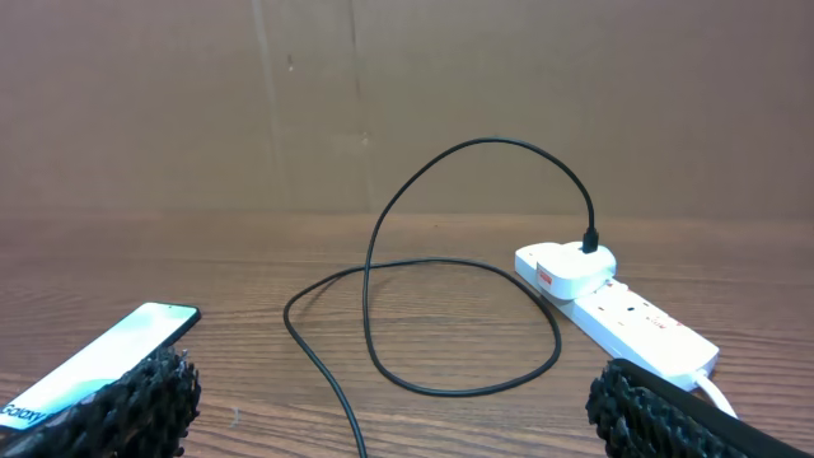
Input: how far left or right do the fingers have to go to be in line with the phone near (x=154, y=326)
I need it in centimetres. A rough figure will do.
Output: 25 cm to the left to line up with the phone near (x=154, y=326).
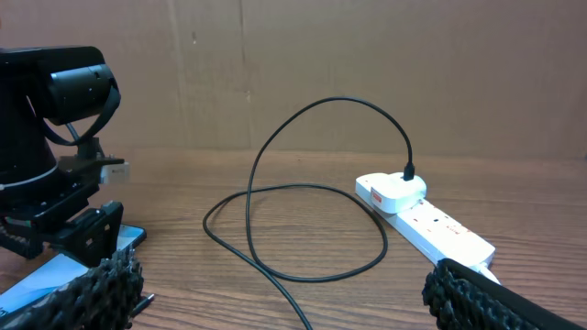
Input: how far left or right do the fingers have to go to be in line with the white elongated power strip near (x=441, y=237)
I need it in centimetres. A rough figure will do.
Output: 17 cm to the right to line up with the white elongated power strip near (x=441, y=237).
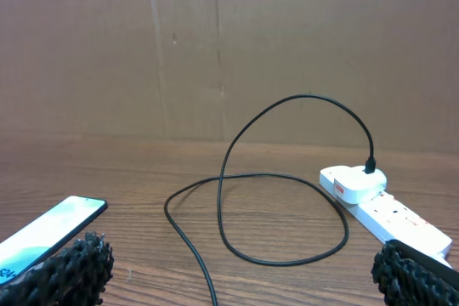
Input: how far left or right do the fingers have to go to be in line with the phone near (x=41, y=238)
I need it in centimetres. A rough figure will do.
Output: 27 cm to the left to line up with the phone near (x=41, y=238).
